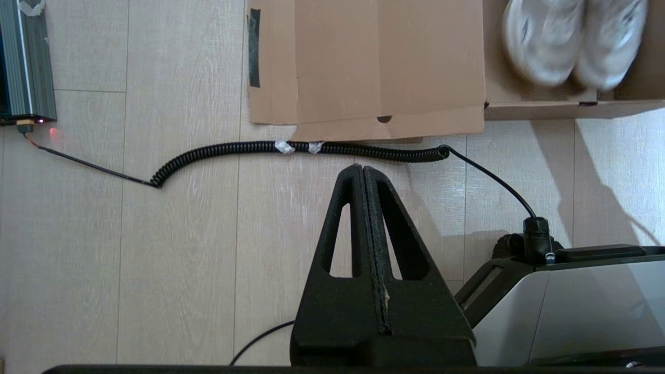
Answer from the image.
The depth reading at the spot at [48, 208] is 613 mm.
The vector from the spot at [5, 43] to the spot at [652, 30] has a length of 1078 mm.
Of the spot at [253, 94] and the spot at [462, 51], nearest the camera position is the spot at [462, 51].
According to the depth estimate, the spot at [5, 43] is 542 mm from the camera.
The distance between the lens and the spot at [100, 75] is 608 mm.
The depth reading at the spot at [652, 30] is 563 mm.
